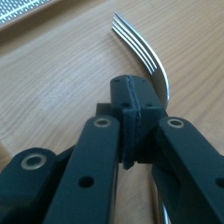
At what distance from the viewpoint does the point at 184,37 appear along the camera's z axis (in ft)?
0.465

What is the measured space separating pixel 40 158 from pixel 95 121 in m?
0.025

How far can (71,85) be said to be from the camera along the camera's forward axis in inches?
4.59

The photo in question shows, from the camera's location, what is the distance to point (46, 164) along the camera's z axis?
6.2 cm

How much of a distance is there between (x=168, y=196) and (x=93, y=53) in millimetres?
89

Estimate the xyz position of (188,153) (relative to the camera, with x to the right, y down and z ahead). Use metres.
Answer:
(0.024, 0.013, 0.064)

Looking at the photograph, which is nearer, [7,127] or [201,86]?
[7,127]

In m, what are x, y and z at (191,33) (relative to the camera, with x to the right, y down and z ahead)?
(0.057, -0.057, 0.144)

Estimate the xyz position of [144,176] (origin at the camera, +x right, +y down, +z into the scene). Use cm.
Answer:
(1.9, 3.8, 11.9)

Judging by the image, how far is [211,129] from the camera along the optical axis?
13.6 centimetres

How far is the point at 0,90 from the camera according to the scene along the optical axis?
10.6 cm

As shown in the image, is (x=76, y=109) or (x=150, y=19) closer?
(x=76, y=109)

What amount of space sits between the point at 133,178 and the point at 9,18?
0.387 ft

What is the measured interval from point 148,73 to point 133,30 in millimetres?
30

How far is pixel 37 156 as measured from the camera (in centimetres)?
6.6

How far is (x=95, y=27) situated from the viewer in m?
0.126

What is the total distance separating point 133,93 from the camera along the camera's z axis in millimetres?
92

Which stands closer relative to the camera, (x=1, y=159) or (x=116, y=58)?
(x=1, y=159)

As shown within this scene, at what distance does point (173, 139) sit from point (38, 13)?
9.8cm

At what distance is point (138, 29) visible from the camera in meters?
0.133

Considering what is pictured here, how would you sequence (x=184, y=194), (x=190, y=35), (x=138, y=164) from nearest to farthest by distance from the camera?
(x=184, y=194)
(x=138, y=164)
(x=190, y=35)

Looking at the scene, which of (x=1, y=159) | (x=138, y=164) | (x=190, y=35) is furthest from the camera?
(x=190, y=35)

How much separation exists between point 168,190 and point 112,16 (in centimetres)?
10.9
